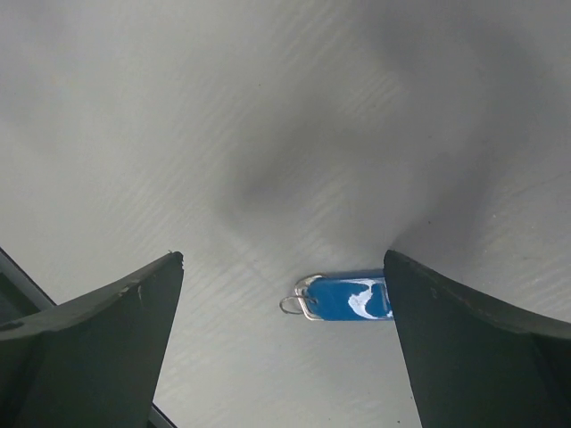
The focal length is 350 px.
### The spot at pixel 75,104 is how far from the camera in cm?
17.7 cm.

### please estimate depth for the spot at pixel 515,184
In cm, please.
12.6 cm, roughly.

### depth from camera for the spot at pixel 124,349
In cm, please.
I'd say 9.6 cm.

### The spot at pixel 235,360 — depth in cm?
It's 20.7 cm away.

### So is the spot at pixel 220,20 further from the camera than 8 cm, would you say? Yes or no?
Yes

### Can you tell me which is farther away, the spot at pixel 52,319 or the spot at pixel 254,143?
I think the spot at pixel 254,143.

### What is the direct line distance between the spot at pixel 75,104 and the spot at pixel 124,349 in cm?
Straight line: 13.9 cm.

